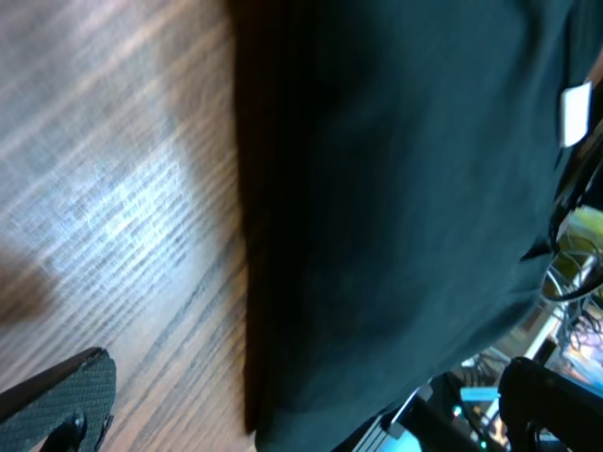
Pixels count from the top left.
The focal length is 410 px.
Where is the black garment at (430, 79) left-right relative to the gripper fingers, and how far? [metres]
My estimate is 0.031 metres to the right.
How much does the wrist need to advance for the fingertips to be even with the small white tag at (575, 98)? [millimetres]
132 millimetres.
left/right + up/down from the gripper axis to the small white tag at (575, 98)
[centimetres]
It's 12.9 centimetres to the right and 4.2 centimetres up in the gripper's frame.
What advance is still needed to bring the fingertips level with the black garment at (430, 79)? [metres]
0.039 metres ahead.
